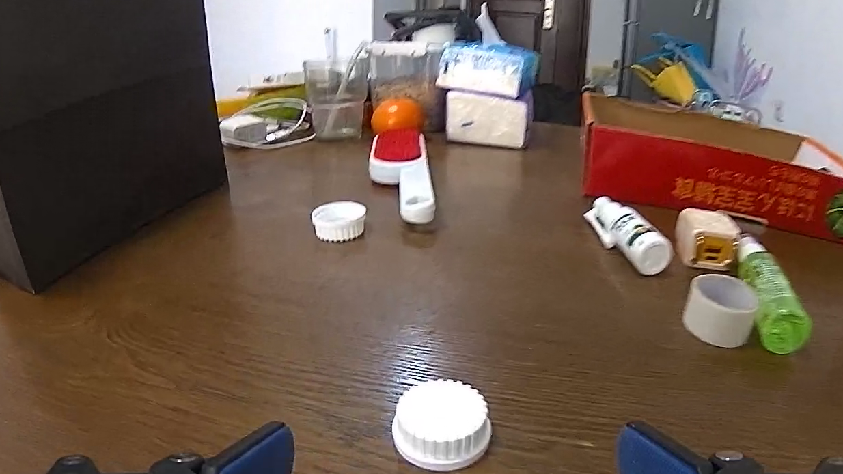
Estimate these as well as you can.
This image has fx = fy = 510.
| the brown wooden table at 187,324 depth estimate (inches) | 11.0 |
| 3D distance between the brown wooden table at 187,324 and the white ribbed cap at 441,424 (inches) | 7.0 |
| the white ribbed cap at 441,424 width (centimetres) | 4.0 |
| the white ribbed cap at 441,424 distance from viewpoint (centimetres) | 19.9 |
